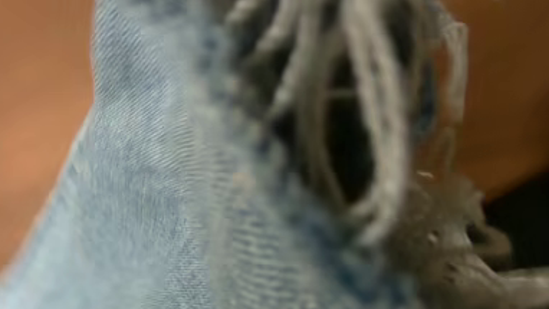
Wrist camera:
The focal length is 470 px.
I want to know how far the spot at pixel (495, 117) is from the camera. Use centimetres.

15.2 cm

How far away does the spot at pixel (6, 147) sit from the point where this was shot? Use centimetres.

32.0 cm

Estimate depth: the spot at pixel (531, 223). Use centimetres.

14.5 cm

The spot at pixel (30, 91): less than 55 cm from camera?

yes

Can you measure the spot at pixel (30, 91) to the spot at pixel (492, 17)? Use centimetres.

27.8 cm

